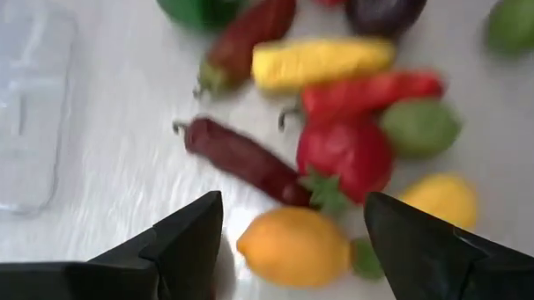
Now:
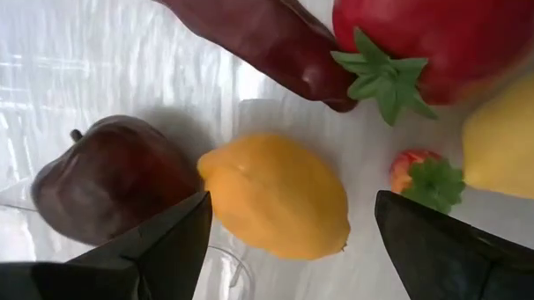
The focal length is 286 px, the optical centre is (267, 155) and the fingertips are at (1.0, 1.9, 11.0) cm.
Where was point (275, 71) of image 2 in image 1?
[267, 189]
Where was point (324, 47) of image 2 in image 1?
[293, 177]
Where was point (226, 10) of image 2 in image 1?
[239, 159]
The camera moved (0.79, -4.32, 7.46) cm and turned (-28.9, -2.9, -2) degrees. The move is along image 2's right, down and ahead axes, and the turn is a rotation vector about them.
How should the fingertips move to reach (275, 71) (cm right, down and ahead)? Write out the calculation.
Match in image 1: (267, 189)
Lens distortion: small
Without the rotation = (267, 189) rotated by (28.9, 2.9, 2) degrees = (284, 39)
Disparity in y = 39 - 71 = -32 px
Pixels from centre = 39 - 155 = -116 px
Depth = (focal length * move down - pixels from centre * move ahead) / disparity = (286 * (-4.32) - (-116) * 7.46) / (-32) = (-1235.52 - (-865.36)) / (-32) = -370.16 / (-32) = 11.6 cm
Right of the camera = (x - centre x) * depth / focal length = (275 - 267) * 11.6 / 286 = 0.3 cm
Down from the camera = (y - centre y) * depth / focal length = (71 - 155) * 11.6 / 286 = -3.4 cm
Offset = (right, down, depth) - fingertips = (0.3, -3.4, 11.6) - (1.0, 1.9, 11.0) = (-0.7, -5.3, 0.6) cm
If I closed now, would that point be between the fingertips? no
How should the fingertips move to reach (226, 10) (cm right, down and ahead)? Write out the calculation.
Match in image 1: (239, 159)
Lens distortion: small
Without the rotation = (239, 159) rotated by (28.9, 2.9, 2) degrees = (254, 2)
Disparity in x = 254 - 226 = 28 px
Pixels from centre = 254 - 267 = -13 px
Depth = (focal length * move right - pixels from centre * move ahead) / disparity = (286 * 0.79 - (-13) * 7.46) / 28 = (225.94 - (-96.98)) / 28 = 322.92 / 28 = 11.5 cm
Right of the camera = (x - centre x) * depth / focal length = (226 - 267) * 11.5 / 286 = -1.6 cm
Down from the camera = (y - centre y) * depth / focal length = (10 - 155) * 11.5 / 286 = -5.8 cm
Offset = (right, down, depth) - fingertips = (-1.6, -5.8, 11.5) - (1.0, 1.9, 11.0) = (-2.6, -7.7, 0.5) cm
If I closed now, would that point be between the fingertips? no
